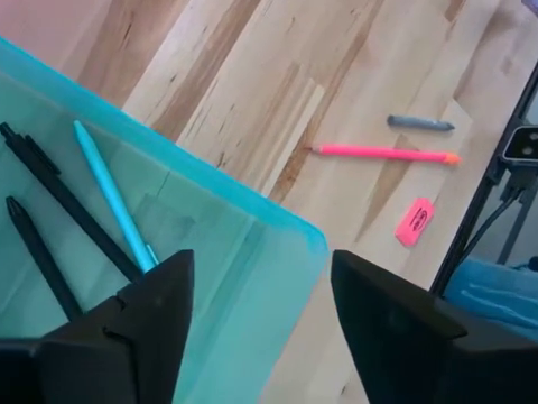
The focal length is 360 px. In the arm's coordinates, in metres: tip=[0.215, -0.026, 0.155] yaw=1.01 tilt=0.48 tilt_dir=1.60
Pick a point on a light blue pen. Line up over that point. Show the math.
Light blue pen: at (140, 248)
Where the gripper would land: (158, 212)
Error right in the image ≈ -0.016 m
Error up in the image ≈ -0.024 m
Image right, in the arm's axes = (cos(yaw), sin(yaw)) = (cos(1.01), sin(1.01)) = (0.532, 0.847)
Image up, in the arm's axes = (-sin(yaw), cos(yaw)) = (-0.847, 0.532)
Move = error right × image right + error up × image up = -0.016 × (0.532, 0.847) + (-0.024) × (-0.847, 0.532) = (0.012, -0.026) m
Target = tip + move = (0.215, -0.026) + (0.012, -0.026) = (0.227, -0.052) m
Distance to move = √(0.012² + (-0.026)²) = 0.029 m
Lined up before moving (within 0.02 m)? 0.029 ≥ 0.02, so no
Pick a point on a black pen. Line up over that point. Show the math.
Black pen: at (24, 146)
Where the gripper would land: (158, 212)
Error right in the image ≈ -0.084 m
Error up in the image ≈ 0.046 m
Image right, in the arm's axes = (cos(yaw), sin(yaw)) = (cos(1.01), sin(1.01)) = (0.532, 0.847)
Image up, in the arm's axes = (-sin(yaw), cos(yaw)) = (-0.847, 0.532)
Move = error right × image right + error up × image up = -0.084 × (0.532, 0.847) + 0.046 × (-0.847, 0.532) = (-0.084, -0.047) m
Target = tip + move = (0.215, -0.026) + (-0.084, -0.047) = (0.131, -0.073) m
Distance to move = √((-0.084)² + (-0.047)²) = 0.096 m
Lined up before moving (within 0.02 m)? 0.096 ≥ 0.02, so no
